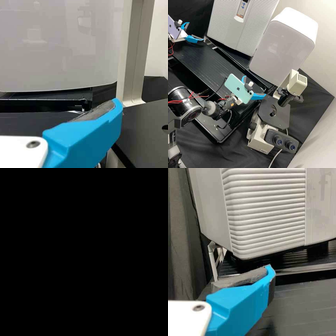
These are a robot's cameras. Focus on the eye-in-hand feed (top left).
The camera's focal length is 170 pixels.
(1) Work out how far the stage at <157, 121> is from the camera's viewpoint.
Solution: 21.4 cm
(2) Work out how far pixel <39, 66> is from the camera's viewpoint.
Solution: 34.1 cm
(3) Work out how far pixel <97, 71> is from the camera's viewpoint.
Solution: 35.9 cm
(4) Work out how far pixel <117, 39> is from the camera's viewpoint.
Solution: 33.8 cm
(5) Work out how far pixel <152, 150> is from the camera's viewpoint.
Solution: 16.6 cm
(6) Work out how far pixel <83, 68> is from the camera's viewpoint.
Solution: 35.3 cm
